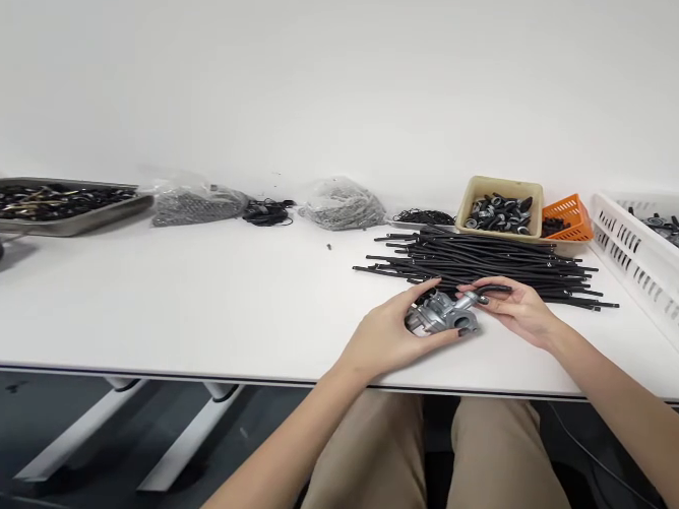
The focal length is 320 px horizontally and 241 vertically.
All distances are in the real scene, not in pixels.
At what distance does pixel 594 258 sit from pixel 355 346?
18.63 inches

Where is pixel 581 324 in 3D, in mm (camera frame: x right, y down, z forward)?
(321, 134, 371)

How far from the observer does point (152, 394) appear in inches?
49.00

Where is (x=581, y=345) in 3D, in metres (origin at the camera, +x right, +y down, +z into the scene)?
(0.252, 0.135, 0.293)

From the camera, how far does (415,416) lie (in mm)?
550

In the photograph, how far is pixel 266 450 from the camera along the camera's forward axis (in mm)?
310

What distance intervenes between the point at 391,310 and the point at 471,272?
178 mm

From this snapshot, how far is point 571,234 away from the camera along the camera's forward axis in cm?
45.2

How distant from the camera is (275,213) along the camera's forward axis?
0.75 meters

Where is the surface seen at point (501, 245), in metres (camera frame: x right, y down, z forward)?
(0.263, -0.017, 0.493)

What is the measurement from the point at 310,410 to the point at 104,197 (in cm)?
74.1

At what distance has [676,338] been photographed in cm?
30.4

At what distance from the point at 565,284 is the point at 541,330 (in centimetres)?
16.3

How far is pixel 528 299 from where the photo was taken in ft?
1.12

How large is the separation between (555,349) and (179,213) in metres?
0.72

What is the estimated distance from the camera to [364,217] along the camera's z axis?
26.55 inches

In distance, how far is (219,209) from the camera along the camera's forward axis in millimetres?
759
